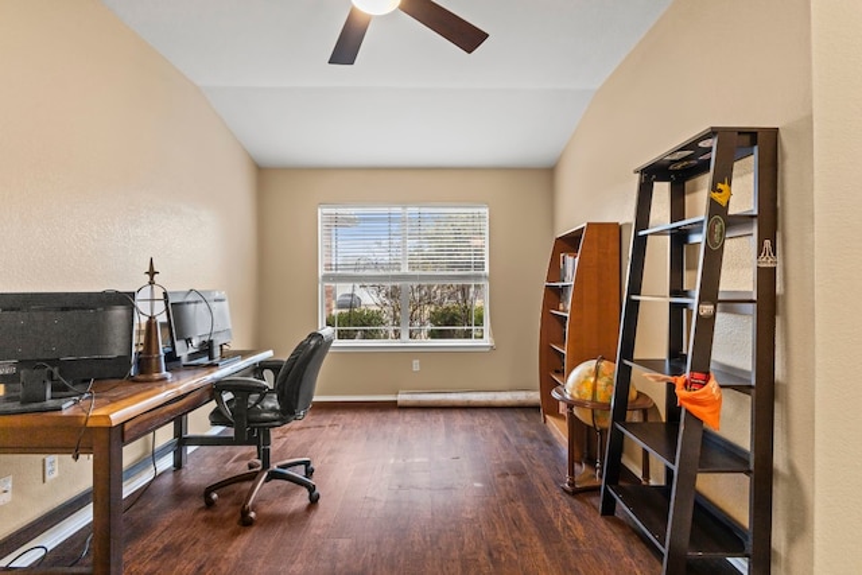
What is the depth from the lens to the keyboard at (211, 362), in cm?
272.9
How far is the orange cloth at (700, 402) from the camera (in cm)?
165.8
